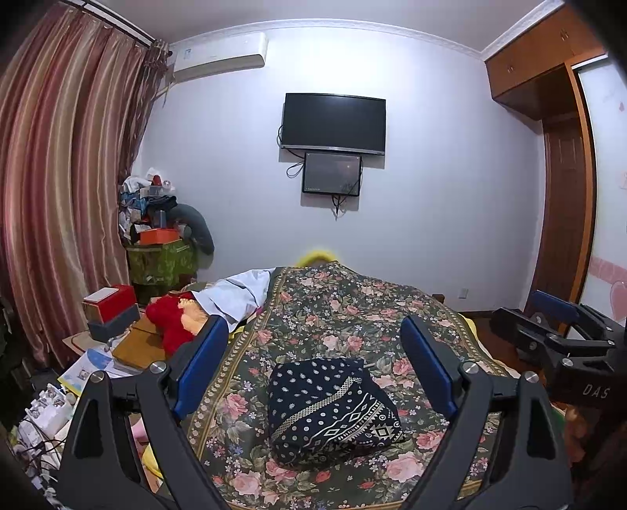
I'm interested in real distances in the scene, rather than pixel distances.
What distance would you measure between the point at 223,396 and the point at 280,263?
4.869ft

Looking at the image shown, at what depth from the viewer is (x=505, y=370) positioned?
1.416 ft

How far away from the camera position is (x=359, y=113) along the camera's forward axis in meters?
1.511

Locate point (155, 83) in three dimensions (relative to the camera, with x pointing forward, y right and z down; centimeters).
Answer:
(144.6, -146.8, -157.3)

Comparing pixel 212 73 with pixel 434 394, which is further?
pixel 212 73

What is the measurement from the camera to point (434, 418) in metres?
0.325

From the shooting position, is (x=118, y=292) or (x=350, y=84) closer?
(x=118, y=292)

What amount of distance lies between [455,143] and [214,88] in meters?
2.054

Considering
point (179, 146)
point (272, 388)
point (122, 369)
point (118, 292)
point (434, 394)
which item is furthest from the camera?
point (179, 146)

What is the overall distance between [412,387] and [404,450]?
0.208 meters

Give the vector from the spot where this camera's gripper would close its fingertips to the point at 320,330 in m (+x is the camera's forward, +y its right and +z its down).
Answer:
(0.568, 0.019, 0.198)

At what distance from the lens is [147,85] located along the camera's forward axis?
1367mm

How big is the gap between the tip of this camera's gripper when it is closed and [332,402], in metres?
0.321

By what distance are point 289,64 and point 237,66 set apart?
44.7 cm

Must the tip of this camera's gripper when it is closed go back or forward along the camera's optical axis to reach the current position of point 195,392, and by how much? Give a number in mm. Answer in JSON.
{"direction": "back", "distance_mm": 57}

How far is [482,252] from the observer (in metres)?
1.722

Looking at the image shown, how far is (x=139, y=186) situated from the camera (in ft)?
4.946

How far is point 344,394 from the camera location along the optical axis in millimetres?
377

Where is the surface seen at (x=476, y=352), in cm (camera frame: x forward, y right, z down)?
(55.4, 48.6, 29.7)

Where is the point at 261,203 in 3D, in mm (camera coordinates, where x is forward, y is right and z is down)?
(1761, -391, -374)

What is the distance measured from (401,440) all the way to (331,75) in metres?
2.083

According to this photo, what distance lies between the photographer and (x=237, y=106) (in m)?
1.604

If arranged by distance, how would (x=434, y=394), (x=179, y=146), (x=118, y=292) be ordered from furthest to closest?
(x=179, y=146) → (x=118, y=292) → (x=434, y=394)

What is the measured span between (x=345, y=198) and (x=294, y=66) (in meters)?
1.182

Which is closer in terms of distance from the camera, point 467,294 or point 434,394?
point 434,394

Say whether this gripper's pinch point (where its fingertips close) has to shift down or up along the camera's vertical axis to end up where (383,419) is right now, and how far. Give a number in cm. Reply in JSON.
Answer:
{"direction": "down", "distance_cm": 23.7}

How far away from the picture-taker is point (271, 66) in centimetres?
151.2
